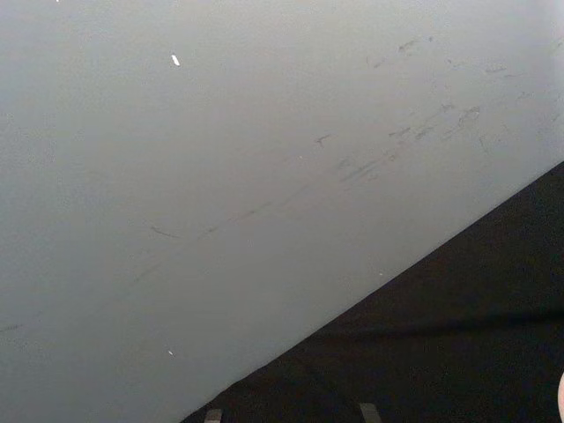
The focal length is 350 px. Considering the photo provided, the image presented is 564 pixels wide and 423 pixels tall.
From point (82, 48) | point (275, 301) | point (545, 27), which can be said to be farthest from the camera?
point (545, 27)

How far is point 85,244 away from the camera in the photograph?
1.138ft

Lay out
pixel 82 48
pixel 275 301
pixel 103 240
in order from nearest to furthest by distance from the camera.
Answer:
pixel 82 48 → pixel 103 240 → pixel 275 301

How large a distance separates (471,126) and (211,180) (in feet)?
1.21

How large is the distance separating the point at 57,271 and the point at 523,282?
437 millimetres

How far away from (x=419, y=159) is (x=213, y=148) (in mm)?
274

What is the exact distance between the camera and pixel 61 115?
0.32 metres

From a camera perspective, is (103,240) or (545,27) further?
(545,27)

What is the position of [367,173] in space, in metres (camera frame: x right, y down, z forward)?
(0.108, -0.042, 0.443)

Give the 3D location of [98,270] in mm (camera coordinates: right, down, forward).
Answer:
(-191, 66, 356)

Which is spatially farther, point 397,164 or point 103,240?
point 397,164

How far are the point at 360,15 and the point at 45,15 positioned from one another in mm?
313

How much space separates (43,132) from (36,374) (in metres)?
0.25

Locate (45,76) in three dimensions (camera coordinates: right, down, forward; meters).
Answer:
(-0.211, -0.115, 0.305)

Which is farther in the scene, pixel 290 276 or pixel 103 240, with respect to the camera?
pixel 290 276

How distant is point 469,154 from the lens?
1.618 ft

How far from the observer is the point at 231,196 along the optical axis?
38.8cm

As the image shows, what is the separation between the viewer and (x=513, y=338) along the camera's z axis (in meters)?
0.27

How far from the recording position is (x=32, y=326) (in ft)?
1.14

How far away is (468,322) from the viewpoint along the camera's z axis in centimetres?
28.7

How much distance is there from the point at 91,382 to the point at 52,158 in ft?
0.81

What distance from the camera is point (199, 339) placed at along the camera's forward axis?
1.334 ft

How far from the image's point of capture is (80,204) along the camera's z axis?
337 millimetres
